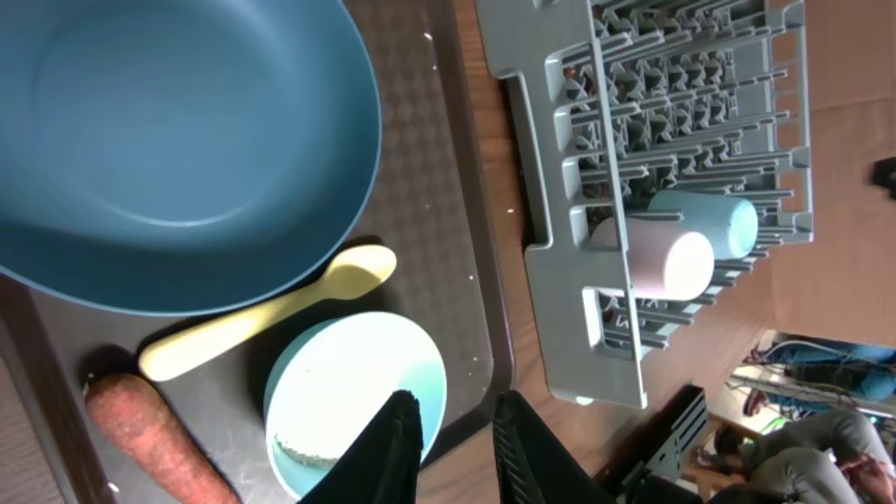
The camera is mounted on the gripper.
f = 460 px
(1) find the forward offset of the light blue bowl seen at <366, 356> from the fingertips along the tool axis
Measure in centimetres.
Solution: around 17.9 centimeters
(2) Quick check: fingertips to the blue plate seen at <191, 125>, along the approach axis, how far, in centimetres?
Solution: around 18.5 centimeters
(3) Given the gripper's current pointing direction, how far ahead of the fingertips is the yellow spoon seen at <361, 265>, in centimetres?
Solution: around 20.2 centimeters
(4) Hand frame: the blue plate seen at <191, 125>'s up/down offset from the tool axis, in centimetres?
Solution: 2.6 centimeters up
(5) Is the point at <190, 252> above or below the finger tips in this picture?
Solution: above
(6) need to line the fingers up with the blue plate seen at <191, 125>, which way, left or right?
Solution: left
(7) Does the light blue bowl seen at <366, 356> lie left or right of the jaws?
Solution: left
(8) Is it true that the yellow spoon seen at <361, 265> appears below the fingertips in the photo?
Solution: no
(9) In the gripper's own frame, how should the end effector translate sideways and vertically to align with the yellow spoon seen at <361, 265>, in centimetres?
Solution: 6.0 centimeters left, then 7.1 centimeters down
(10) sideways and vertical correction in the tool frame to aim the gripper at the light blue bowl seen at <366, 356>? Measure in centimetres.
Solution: 5.8 centimeters left, then 13.0 centimeters down
